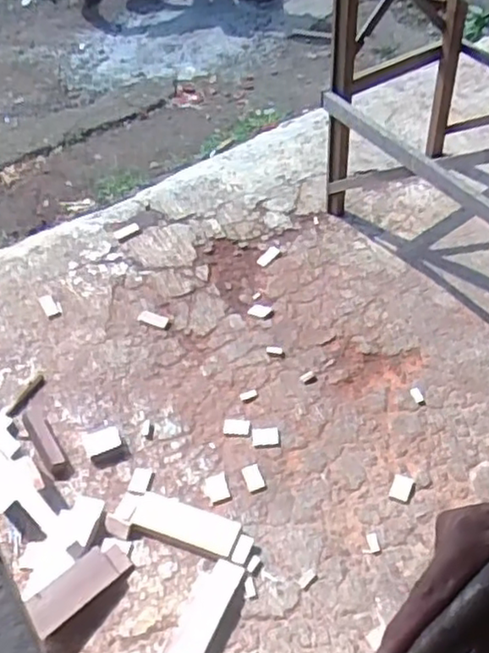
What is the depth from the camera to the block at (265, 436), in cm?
146.6
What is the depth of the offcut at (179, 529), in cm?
132.8
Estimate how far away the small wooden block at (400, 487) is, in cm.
139.3
